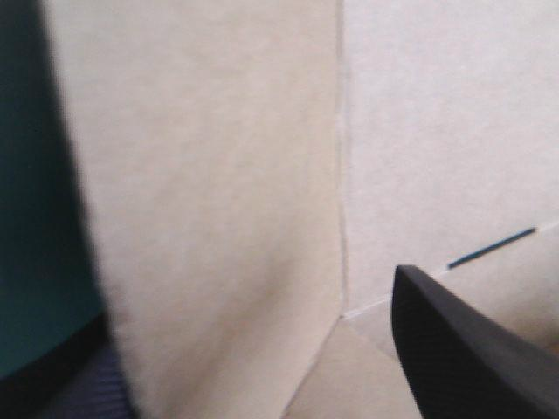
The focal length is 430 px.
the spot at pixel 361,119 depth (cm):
17.1
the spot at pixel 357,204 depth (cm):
18.5
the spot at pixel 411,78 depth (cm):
17.4
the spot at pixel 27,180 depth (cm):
12.7
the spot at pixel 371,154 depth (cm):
17.9
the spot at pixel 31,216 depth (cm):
13.1
